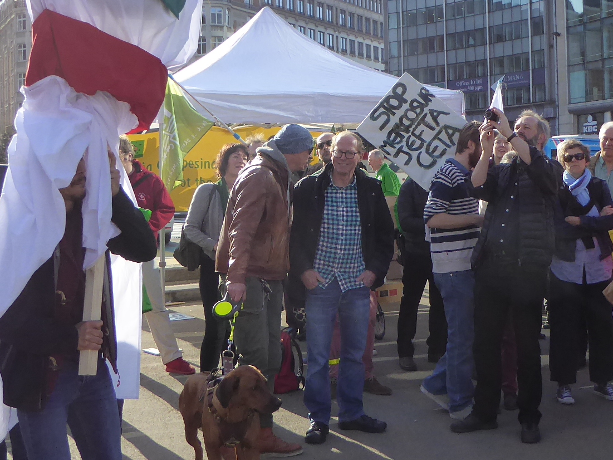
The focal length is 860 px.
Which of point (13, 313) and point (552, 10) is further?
point (552, 10)

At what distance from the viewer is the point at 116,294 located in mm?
3672

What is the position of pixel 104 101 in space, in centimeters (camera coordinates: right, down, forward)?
(-75, -49, 326)

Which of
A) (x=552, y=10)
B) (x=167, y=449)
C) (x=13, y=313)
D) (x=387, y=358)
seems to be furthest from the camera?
(x=552, y=10)

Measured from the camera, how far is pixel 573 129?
5595cm

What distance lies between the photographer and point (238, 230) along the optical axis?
5.37 meters

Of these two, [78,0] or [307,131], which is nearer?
[78,0]

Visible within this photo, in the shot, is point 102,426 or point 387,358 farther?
point 387,358

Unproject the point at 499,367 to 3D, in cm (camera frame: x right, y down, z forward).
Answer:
(128, 90, 573)

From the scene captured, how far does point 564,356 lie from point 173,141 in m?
5.65

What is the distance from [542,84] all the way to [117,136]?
196 ft

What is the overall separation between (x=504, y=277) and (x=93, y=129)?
126 inches

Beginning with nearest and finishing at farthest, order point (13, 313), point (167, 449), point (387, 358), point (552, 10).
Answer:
point (13, 313) < point (167, 449) < point (387, 358) < point (552, 10)

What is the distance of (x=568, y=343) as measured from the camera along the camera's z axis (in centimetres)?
647

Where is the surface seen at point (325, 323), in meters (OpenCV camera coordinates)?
(0.14, 0.61, 5.83)

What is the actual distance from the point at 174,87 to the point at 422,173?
4.00 metres

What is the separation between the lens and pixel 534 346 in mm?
5516

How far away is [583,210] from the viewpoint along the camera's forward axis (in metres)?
6.27

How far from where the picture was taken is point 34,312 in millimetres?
3084

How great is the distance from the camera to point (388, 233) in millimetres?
5982

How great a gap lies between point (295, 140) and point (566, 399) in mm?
2804

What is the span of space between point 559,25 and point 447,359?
5347 centimetres

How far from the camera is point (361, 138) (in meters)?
8.35
